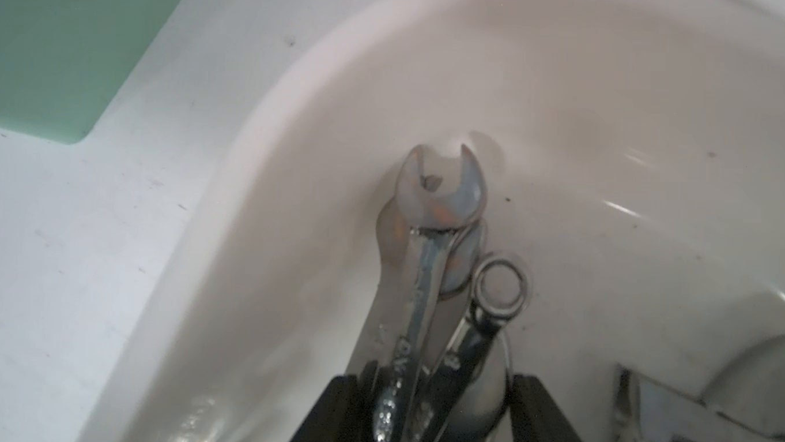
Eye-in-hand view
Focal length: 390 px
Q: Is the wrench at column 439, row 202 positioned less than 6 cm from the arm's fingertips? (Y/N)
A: Y
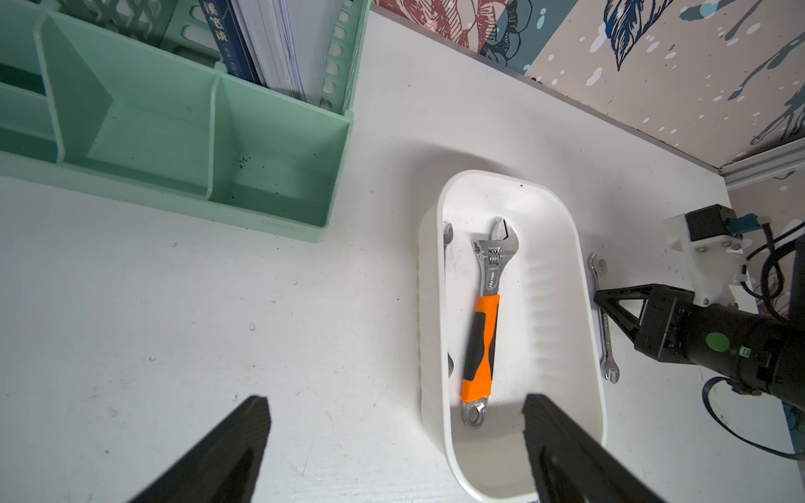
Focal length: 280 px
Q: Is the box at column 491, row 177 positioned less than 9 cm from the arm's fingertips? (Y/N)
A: N
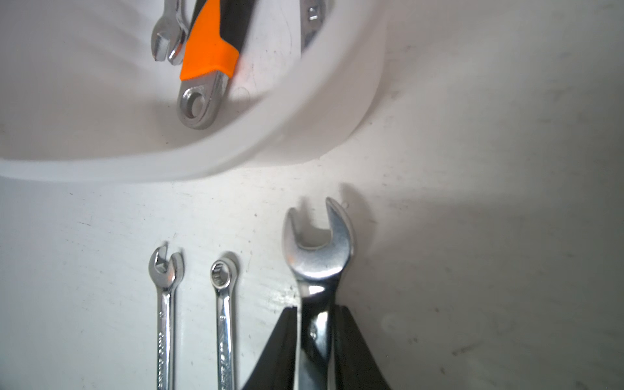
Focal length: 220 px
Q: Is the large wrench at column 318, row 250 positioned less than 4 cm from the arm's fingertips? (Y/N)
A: Y
